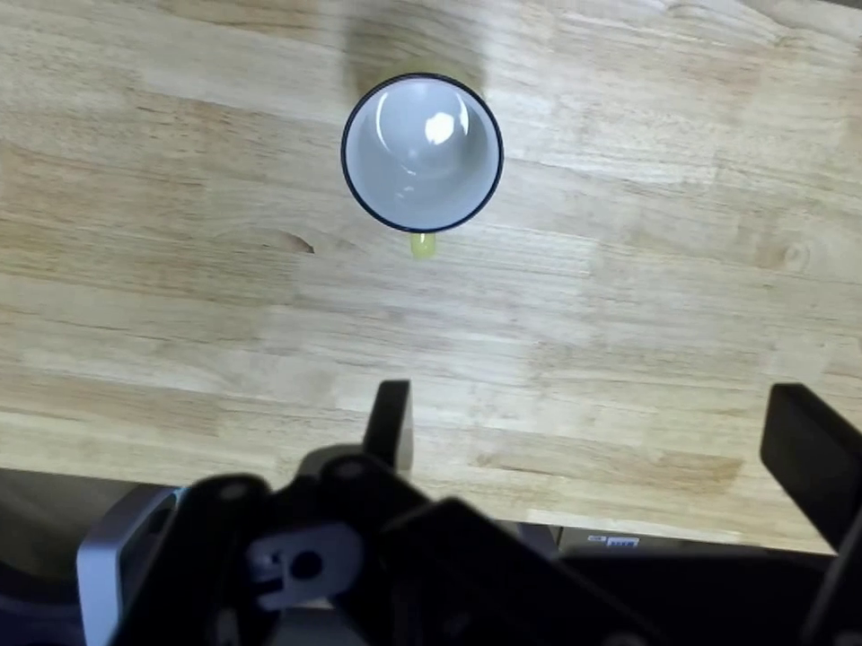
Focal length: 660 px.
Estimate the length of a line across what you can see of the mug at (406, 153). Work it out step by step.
True size: about 9.7 cm
Opposite edges: (340, 153), (503, 153)
Size in the image = 503 - 340 = 163 px
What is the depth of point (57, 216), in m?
0.491
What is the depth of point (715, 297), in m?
0.555
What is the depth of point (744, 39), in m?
0.446
